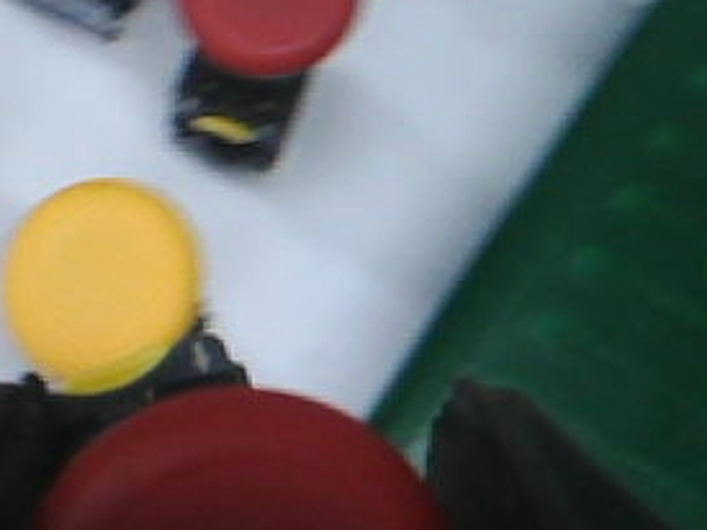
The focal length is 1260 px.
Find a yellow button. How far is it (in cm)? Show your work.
Location: (98, 279)
Opposite edges: (28, 353), (173, 208)
Apparent span = √((173 − 28)² + (353 − 208)²) = 205 px
True span ≈ 3.8 cm
Distance = focal length × true span / apparent span = 1260 × 3.8 / 205 = 23.4 cm
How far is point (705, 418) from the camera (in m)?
0.237
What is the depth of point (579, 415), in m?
0.236
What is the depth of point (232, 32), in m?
0.244
